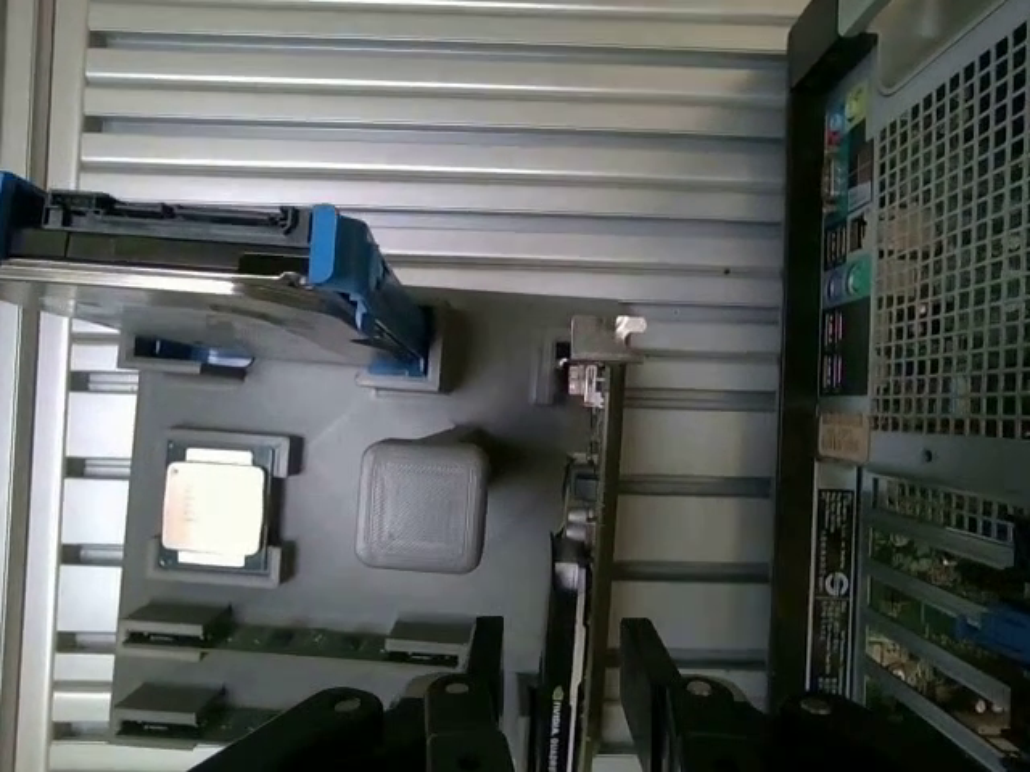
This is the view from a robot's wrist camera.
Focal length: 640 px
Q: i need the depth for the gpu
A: 8.5 inches
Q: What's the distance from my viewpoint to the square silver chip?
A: 10.5 inches
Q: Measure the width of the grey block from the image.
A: 1.1 inches
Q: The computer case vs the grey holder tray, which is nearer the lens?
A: the computer case
